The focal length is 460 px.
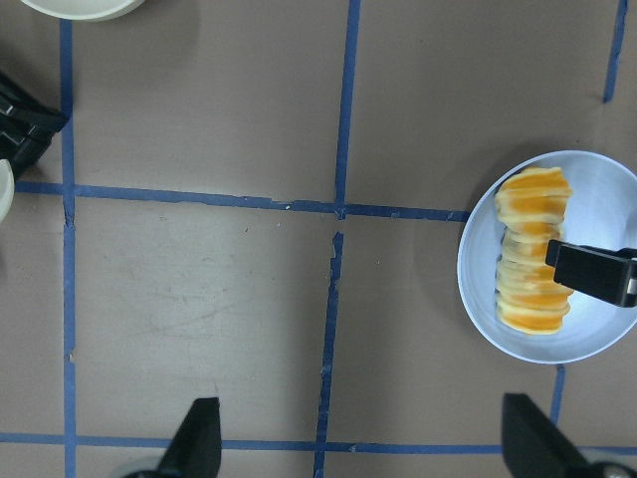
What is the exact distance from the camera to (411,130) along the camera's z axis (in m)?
0.419

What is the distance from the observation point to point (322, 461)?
465 millimetres

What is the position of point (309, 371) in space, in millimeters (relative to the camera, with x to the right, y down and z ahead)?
(-12, 128, 449)

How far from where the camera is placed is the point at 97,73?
391mm

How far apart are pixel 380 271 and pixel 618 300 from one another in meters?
0.196

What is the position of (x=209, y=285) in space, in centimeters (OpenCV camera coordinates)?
(-10.3, 4.1, 42.8)

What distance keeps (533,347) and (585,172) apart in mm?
175

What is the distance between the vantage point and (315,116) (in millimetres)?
411

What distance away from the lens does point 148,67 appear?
393 millimetres

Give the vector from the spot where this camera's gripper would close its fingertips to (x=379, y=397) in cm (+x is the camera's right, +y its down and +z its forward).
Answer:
(4.6, 9.9, 29.9)

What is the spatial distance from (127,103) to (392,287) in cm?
28.9

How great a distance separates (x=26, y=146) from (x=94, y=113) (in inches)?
2.36

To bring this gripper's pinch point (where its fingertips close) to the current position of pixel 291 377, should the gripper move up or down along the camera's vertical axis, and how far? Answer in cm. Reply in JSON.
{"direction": "down", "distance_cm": 7.6}

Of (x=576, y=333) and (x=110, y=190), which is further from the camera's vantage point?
(x=576, y=333)

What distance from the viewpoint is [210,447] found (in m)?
0.134

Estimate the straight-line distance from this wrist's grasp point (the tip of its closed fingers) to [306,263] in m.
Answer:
0.275

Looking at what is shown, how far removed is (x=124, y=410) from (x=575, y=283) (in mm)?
409

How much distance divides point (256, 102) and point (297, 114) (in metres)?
0.037

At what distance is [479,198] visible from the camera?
0.435m

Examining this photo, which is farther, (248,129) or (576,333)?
(576,333)

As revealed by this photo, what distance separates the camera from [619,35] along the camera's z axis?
420mm

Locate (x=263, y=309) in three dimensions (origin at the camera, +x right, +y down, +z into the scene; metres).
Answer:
(-0.055, 0.064, 0.436)

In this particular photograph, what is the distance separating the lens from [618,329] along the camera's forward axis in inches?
17.83

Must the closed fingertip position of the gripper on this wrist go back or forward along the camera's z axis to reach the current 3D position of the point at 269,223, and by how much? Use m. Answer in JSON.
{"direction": "forward", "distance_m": 0.263}
